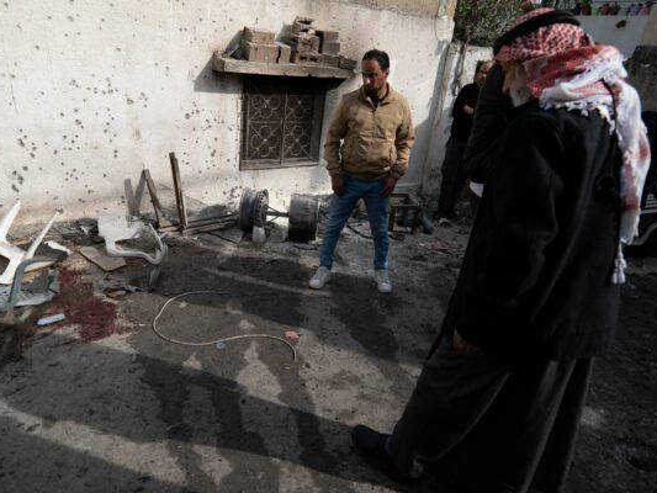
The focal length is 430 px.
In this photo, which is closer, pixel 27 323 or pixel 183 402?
pixel 183 402

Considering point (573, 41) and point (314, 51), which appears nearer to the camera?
point (573, 41)

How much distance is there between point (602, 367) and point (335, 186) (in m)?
2.77

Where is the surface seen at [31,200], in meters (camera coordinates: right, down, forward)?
(-3.26, -0.51, 4.66)

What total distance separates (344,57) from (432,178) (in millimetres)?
2874

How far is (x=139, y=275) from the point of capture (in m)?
4.31

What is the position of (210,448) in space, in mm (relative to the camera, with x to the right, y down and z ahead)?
(-700, 1190, 2545)

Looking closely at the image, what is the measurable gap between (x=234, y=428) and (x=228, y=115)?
406 cm

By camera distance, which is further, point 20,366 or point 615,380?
point 615,380

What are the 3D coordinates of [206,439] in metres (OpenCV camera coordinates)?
(-0.74, 1.16, 2.60)

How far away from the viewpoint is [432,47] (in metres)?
6.89

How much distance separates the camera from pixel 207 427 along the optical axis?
8.80ft

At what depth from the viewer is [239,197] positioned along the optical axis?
6.08 meters

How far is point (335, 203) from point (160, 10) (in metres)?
2.91

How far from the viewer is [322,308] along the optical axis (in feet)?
13.7

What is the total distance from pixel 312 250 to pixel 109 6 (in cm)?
339

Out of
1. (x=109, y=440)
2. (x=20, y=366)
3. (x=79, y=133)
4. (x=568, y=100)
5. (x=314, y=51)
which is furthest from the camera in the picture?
(x=314, y=51)

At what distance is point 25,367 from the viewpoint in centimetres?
296

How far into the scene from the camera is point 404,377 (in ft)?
11.1

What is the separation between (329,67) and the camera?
19.0ft

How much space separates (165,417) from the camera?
271cm

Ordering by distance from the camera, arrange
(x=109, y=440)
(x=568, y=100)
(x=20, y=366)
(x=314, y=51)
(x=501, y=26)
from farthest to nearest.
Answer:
(x=501, y=26) → (x=314, y=51) → (x=20, y=366) → (x=109, y=440) → (x=568, y=100)

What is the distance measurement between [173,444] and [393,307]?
2493 mm
